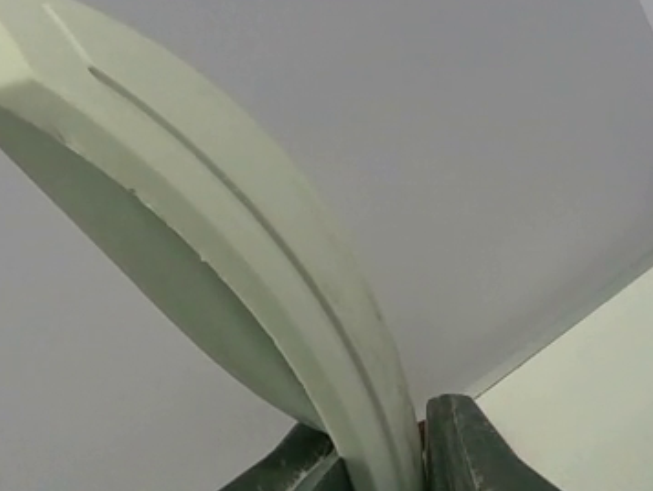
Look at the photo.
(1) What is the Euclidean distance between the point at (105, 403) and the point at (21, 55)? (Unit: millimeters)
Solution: 798 mm
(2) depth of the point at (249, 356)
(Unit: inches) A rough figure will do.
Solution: 4 in
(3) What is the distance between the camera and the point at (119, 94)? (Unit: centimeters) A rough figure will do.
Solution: 10 cm
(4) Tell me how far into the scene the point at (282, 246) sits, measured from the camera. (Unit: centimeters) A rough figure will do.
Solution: 10 cm
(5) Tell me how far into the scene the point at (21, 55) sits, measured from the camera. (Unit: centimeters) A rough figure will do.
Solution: 9 cm
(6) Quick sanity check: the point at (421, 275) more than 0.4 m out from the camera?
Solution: yes
